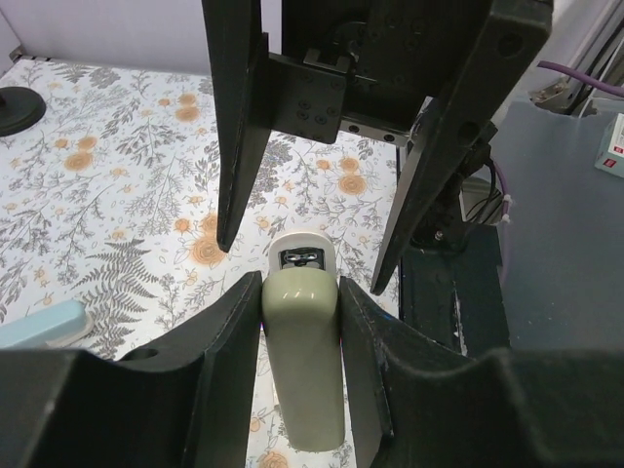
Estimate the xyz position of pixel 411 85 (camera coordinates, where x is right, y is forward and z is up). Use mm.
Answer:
(46, 164, 66)

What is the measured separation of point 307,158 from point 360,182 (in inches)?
3.53

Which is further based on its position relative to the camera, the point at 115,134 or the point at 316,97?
the point at 115,134

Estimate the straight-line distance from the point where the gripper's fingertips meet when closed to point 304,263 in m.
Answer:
0.009

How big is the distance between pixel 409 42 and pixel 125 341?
0.394 meters

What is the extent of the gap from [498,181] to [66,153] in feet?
2.124

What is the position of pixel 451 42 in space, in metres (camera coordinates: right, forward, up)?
(0.056, 0.144, 0.074)

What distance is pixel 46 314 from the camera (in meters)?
0.377

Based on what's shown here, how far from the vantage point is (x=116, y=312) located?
42.4 centimetres

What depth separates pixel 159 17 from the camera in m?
0.670

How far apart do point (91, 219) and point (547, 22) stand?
52.3 centimetres

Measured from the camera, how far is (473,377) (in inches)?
1.57

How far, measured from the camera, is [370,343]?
0.083 metres

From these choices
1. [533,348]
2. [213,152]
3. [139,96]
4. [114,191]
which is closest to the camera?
[533,348]

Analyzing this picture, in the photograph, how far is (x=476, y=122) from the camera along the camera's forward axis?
143mm

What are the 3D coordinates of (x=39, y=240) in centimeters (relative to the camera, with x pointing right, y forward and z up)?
(-33.5, 47.8, -0.4)

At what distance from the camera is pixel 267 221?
50.5 cm

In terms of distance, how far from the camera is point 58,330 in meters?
0.375

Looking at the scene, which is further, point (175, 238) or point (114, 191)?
point (114, 191)

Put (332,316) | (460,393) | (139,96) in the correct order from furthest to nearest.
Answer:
(139,96) > (332,316) > (460,393)

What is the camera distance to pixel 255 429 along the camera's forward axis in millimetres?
360

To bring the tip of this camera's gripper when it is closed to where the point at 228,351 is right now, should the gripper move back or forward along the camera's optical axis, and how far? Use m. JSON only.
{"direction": "back", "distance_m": 0.066}

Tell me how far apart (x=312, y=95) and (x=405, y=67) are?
0.156ft

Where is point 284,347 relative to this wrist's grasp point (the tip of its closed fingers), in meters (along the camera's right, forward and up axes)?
(-0.006, -0.011, -0.022)

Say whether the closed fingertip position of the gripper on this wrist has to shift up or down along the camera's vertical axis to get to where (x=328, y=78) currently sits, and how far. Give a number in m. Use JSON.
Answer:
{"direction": "up", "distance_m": 0.091}

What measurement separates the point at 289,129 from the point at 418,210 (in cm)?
9.0

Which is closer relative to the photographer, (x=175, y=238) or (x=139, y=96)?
(x=175, y=238)
